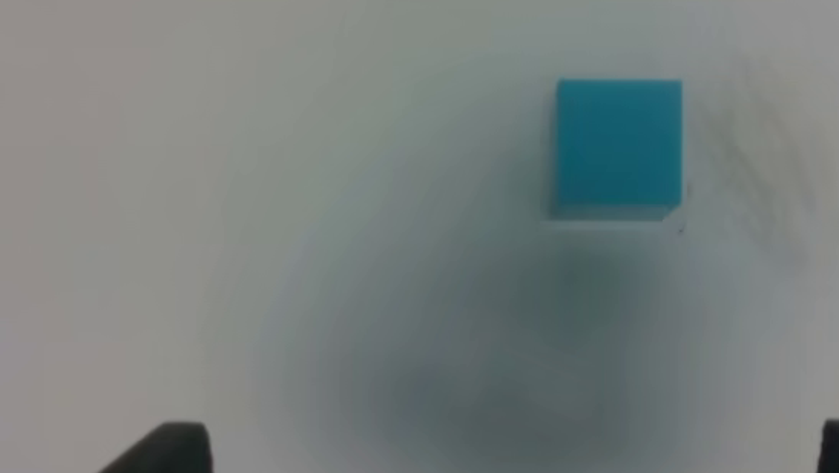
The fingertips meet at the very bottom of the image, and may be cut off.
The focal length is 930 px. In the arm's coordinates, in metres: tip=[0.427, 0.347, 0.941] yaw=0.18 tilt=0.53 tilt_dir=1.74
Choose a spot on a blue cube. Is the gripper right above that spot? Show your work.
Blue cube: at (618, 128)
Spot straight below the gripper: (501, 384)
Offset right in the image ≈ 0.037 m
Offset up in the image ≈ 0.082 m
Image right, in the arm's axes = (cos(yaw), sin(yaw)) = (cos(0.18), sin(0.18)) = (0.984, 0.179)
Image up, in the arm's axes = (-sin(yaw), cos(yaw)) = (-0.179, 0.984)
Move = offset right × image right + offset up × image up = 0.037 × (0.984, 0.179) + 0.082 × (-0.179, 0.984) = (0.022, 0.087) m
Goal = tip + move = (0.427, 0.347) + (0.022, 0.087) = (0.449, 0.434) m
Distance to move = √(0.022² + 0.087²) = 0.090 m
Lined up (within 0.02 m)? 0.090 ≥ 0.02, so no
